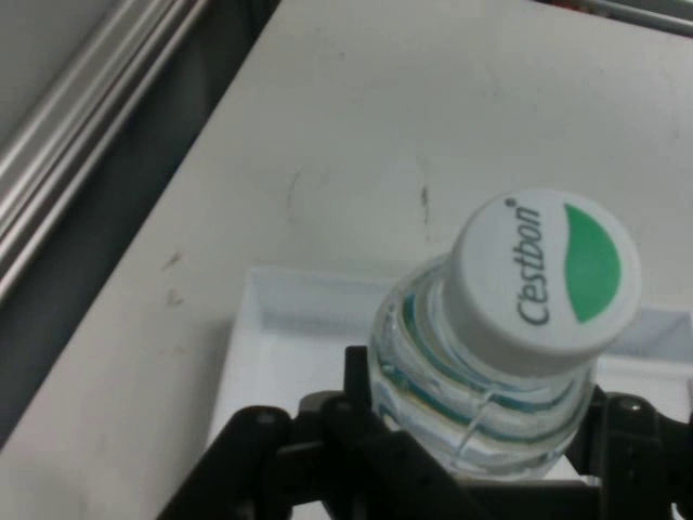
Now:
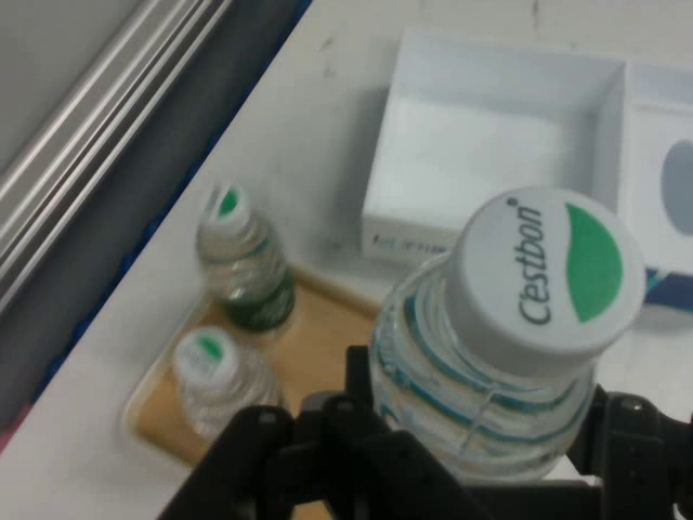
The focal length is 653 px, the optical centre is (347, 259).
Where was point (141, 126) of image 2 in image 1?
out of view
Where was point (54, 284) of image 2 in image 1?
out of view
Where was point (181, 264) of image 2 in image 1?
out of view
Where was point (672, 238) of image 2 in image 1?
out of view
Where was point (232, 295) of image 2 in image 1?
out of view
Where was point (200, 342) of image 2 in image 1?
out of view
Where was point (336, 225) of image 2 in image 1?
out of view
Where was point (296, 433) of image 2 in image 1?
on the gripper
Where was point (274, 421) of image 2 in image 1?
on the gripper
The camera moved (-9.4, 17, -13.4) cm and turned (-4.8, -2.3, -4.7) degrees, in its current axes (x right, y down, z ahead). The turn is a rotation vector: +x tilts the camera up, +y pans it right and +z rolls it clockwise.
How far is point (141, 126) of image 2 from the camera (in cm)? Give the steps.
Same point in image 1: out of view, so can't triangulate
Depth ≈ 64.1 cm
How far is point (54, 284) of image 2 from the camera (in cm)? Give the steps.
Same point in image 1: out of view, so can't triangulate
Depth ≈ 62.7 cm
